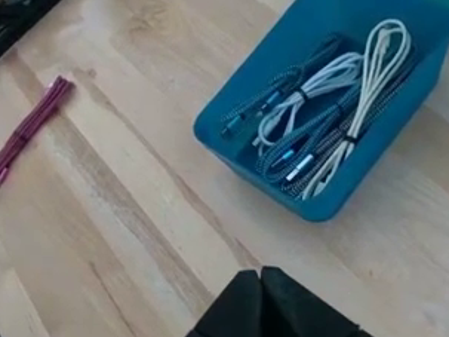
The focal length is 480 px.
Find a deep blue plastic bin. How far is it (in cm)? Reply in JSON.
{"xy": [344, 3], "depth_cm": 42.5}
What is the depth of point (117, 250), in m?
0.456
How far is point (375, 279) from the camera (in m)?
0.359
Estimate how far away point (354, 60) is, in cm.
41.2
